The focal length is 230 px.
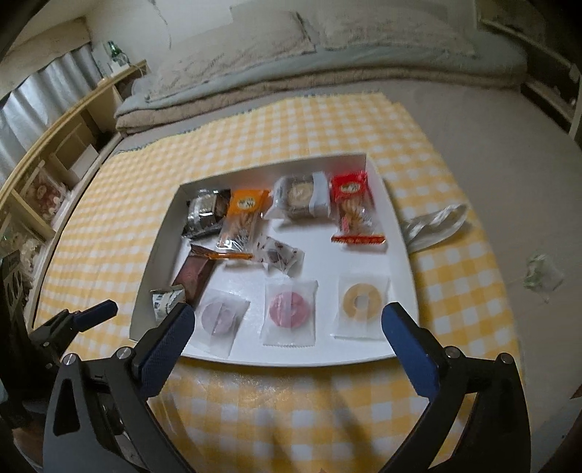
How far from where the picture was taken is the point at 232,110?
0.686 metres

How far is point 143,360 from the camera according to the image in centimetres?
5.9

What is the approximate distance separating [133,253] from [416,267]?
1.557ft

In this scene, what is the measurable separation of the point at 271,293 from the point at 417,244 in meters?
0.194

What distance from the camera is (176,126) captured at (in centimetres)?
71.3

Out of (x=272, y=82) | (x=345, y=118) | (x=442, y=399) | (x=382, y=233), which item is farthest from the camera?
(x=272, y=82)

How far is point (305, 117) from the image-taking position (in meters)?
0.490

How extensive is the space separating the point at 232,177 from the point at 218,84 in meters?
0.589

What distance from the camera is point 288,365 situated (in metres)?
0.174

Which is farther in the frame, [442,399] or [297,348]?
[297,348]

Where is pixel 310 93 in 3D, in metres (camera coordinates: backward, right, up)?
(-0.651, 0.066, 0.477)

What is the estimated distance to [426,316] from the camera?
8.16 inches

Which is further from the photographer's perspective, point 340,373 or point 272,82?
point 272,82

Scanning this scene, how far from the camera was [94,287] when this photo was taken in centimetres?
33.0

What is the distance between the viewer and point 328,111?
0.489m

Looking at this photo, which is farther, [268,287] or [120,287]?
[120,287]

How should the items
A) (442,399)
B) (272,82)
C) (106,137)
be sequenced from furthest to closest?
1. (106,137)
2. (272,82)
3. (442,399)

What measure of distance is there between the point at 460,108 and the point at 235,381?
82.2cm

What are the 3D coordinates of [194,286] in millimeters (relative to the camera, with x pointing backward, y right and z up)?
(-280, -129, -66)

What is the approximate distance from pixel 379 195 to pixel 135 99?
107.6 cm

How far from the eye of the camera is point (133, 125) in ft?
2.423

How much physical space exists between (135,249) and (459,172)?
0.641m

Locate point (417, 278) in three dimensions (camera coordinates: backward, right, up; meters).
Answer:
(-0.236, 0.150, -0.048)
